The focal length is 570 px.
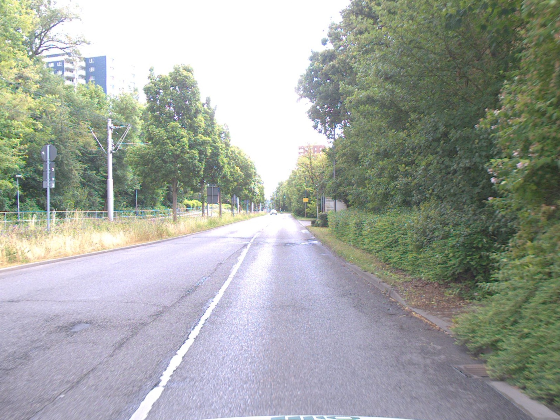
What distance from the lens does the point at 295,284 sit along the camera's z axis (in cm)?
1185

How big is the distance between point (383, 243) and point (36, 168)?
4301 centimetres

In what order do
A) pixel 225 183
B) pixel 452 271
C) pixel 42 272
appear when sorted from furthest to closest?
pixel 225 183 > pixel 42 272 > pixel 452 271

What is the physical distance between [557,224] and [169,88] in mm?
33115

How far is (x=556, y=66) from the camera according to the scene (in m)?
5.68

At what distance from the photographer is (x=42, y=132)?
53.7 meters

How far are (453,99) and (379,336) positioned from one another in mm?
7959

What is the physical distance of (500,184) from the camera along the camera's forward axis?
6005 mm

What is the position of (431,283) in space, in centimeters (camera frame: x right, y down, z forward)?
(282, 131, 1051)

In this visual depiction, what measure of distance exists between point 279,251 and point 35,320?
13717mm

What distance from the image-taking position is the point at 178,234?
32.6m

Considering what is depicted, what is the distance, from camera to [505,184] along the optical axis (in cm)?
598

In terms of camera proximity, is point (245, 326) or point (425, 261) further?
point (425, 261)

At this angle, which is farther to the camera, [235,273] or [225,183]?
[225,183]

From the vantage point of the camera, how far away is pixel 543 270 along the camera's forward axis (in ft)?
19.3

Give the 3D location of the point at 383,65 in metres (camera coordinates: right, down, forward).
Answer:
(2.08, -2.77, 11.35)

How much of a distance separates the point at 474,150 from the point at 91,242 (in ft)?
46.0

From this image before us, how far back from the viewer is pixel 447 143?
37.7 ft

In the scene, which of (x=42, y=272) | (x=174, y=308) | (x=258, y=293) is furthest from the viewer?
(x=42, y=272)

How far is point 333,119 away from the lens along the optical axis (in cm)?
2939

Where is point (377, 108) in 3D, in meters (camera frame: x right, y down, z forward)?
(2.62, -2.60, 15.15)

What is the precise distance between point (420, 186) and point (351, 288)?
3.89 m

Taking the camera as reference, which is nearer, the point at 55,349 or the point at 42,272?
the point at 55,349
